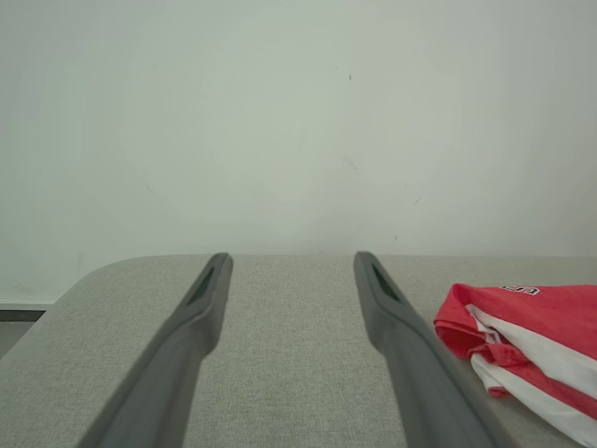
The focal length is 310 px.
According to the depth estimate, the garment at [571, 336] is 218 millimetres from the camera.
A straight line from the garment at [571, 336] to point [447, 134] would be 500 millimetres long.
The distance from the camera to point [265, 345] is 277 millimetres.
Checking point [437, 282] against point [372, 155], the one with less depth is point [437, 282].
